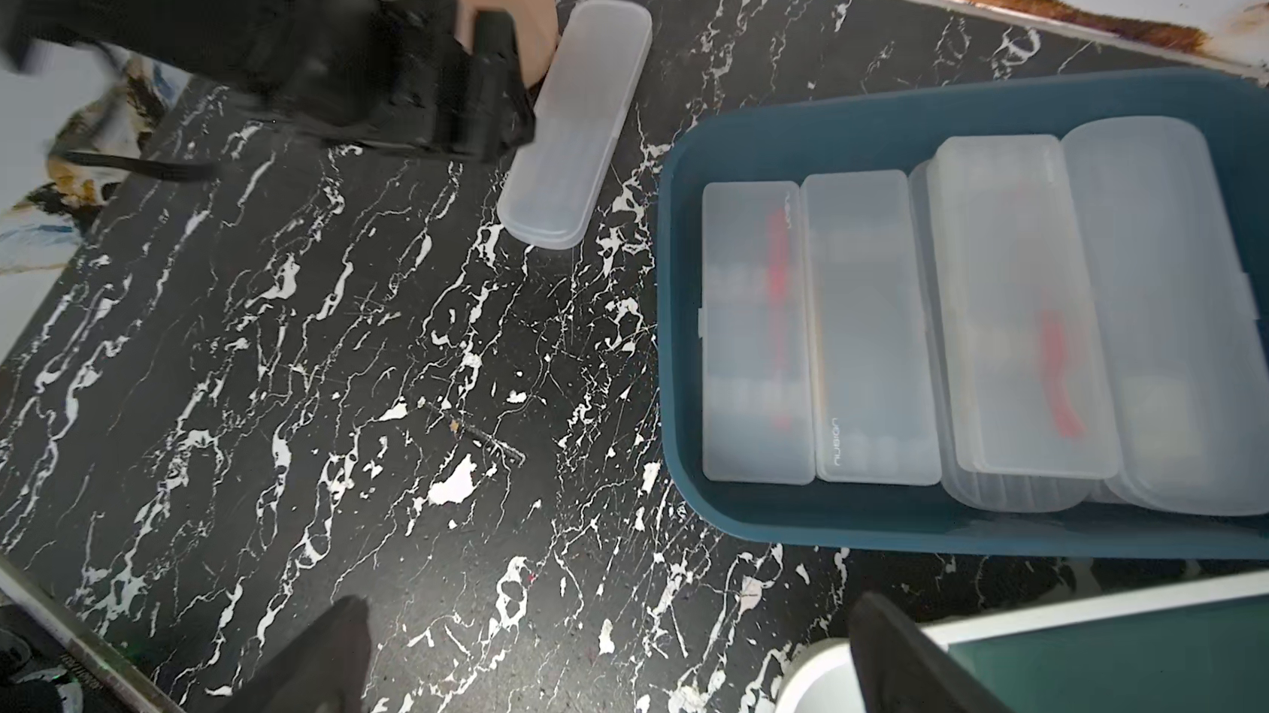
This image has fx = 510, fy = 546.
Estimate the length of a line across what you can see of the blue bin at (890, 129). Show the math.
Physical size ≈ 25.4 cm
Edge pixels: (1005, 82), (1005, 554)
Size in the image = 554 - 82 = 472 px
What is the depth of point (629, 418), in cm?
36.1
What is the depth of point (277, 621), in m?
0.361
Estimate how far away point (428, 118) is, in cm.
21.9
